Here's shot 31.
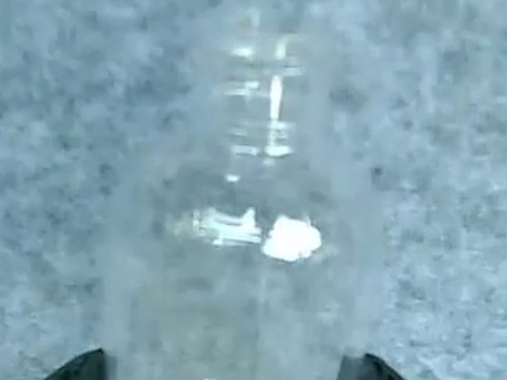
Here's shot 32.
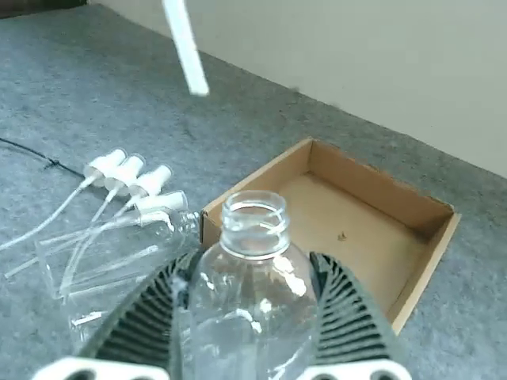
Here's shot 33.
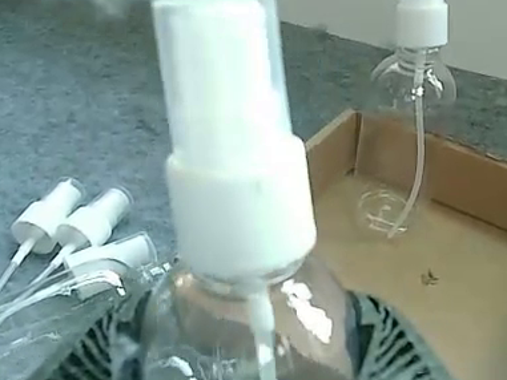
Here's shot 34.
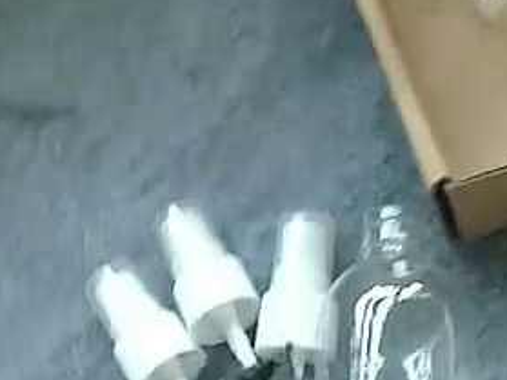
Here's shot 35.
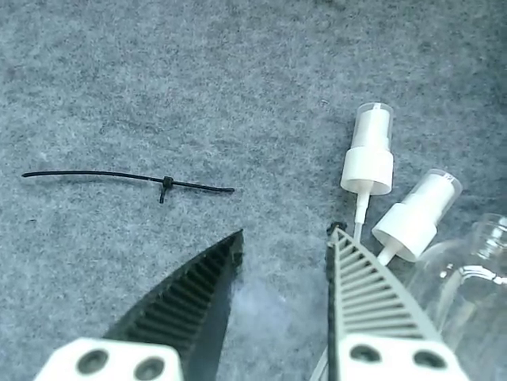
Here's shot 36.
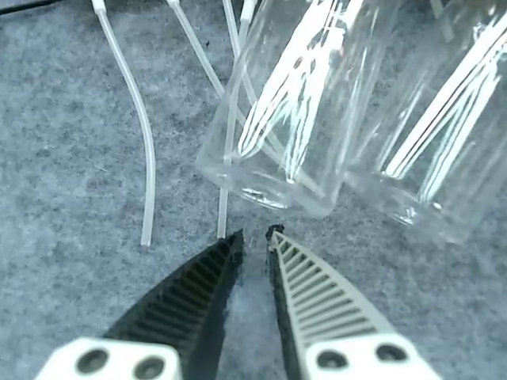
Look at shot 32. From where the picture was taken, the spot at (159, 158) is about 362 millimeters away.
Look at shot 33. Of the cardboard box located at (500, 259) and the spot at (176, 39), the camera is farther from the cardboard box located at (500, 259).
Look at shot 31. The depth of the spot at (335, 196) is 120 millimeters.
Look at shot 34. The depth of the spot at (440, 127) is 251 millimeters.
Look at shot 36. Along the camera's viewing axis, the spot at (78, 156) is 143 millimeters out.
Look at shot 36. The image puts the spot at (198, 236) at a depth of 137 millimeters.
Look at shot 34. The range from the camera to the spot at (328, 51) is 279 millimeters.
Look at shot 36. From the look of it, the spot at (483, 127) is 129 millimeters from the camera.
